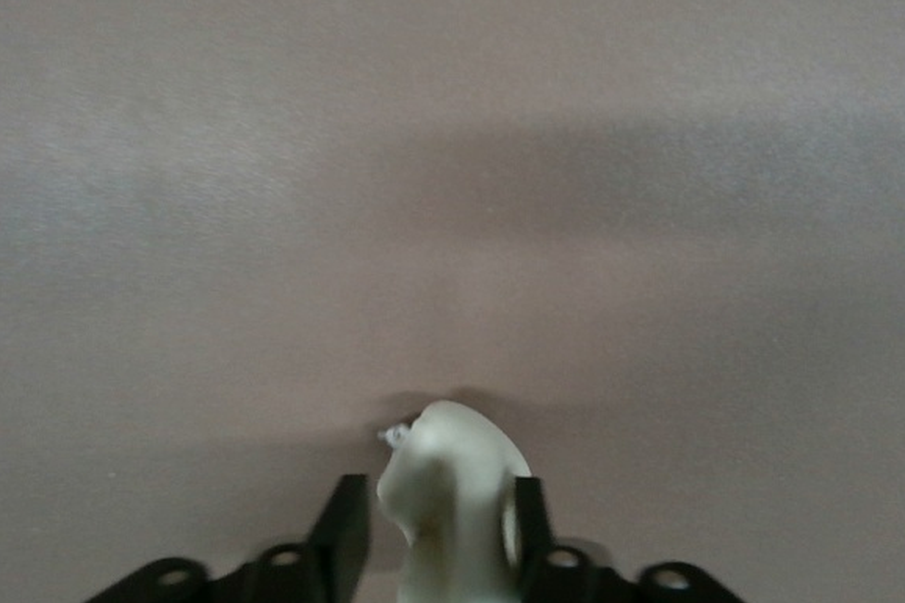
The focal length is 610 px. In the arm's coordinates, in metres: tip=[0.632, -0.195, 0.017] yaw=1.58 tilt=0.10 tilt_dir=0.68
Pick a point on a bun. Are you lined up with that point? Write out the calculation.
Bun: pixel (453, 525)
Going straight down, the gripper lands at: (438, 533)
Offset right in the image ≈ 0.004 m
Offset up in the image ≈ 0.011 m
Image right, in the arm's axes = (cos(yaw), sin(yaw)) = (cos(1.58), sin(1.58)) = (-0.009, 1.000)
Image up, in the arm's axes = (-sin(yaw), cos(yaw)) = (-1.000, -0.009)
Move = offset right × image right + offset up × image up = 0.004 × (-0.009, 1.000) + 0.011 × (-1.000, -0.009) = (-0.011, 0.004) m
Goal = tip + move = (0.632, -0.195) + (-0.011, 0.004) = (0.621, -0.191) m
Distance to move = √((-0.011)² + 0.004²) = 0.012 m
Lined up (within 0.02 m)? 0.012 < 0.02, so yes
